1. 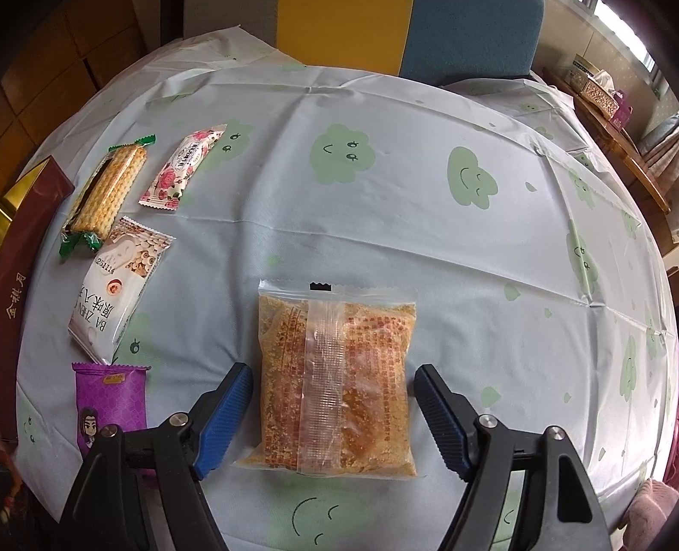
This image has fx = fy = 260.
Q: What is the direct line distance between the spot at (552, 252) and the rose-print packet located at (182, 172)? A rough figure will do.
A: It's about 0.27 m.
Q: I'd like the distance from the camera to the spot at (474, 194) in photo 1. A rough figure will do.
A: Approximately 0.17 m.
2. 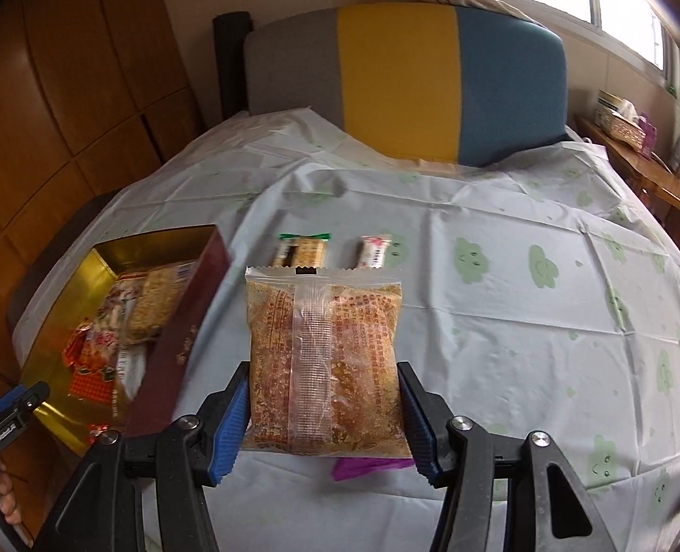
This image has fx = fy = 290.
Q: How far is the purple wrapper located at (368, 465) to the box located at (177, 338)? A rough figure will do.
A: I get 0.18 m.
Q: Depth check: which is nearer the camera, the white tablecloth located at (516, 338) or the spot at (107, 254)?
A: Pretty sure it's the white tablecloth located at (516, 338).
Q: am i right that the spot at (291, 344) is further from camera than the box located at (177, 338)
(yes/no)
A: No.
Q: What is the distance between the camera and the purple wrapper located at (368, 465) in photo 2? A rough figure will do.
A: It's roughly 0.15 m from the lens.
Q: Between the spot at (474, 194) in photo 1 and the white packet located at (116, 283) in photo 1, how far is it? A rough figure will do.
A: About 0.23 m apart.
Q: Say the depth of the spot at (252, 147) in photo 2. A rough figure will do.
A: About 0.54 m from the camera.
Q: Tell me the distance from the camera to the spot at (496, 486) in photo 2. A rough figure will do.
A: Approximately 0.14 m.
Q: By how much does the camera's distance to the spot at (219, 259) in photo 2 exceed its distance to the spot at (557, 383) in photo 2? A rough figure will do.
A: That's about 0.10 m.
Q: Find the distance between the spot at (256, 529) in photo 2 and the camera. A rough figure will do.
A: About 0.14 m.
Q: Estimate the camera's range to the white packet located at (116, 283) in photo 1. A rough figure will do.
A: I'd estimate 0.11 m.
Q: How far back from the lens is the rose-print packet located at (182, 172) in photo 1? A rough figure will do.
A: Roughly 0.14 m from the viewpoint.
